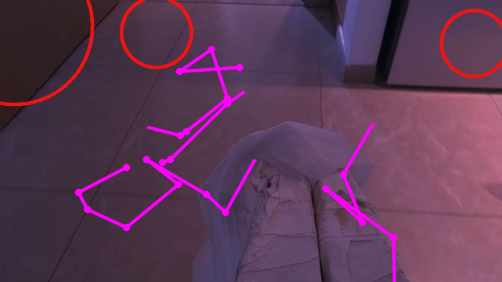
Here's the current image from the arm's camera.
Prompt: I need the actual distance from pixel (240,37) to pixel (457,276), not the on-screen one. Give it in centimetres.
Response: 127.4 cm

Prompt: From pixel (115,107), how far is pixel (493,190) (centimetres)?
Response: 124.1 cm

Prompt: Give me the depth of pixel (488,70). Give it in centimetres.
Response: 117.7 cm

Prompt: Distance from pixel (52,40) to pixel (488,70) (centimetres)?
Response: 163.4 cm

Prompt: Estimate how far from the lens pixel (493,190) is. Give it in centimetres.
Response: 91.4 cm

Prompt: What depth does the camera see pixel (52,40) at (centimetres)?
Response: 140.9 cm

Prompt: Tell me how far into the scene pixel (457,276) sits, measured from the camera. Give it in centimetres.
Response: 74.6 cm

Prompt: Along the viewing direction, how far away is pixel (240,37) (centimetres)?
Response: 160.4 cm

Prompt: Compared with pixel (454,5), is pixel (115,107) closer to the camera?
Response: no

